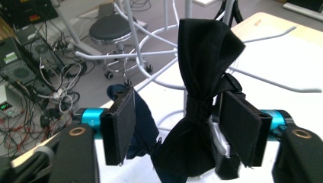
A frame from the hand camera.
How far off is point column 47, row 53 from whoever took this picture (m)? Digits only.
1.33
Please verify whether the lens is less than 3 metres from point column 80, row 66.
yes
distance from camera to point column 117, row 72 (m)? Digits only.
1.30
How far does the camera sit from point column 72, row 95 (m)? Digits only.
1.30
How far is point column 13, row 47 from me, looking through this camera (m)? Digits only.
1.15
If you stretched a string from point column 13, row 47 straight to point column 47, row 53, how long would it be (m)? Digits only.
0.21
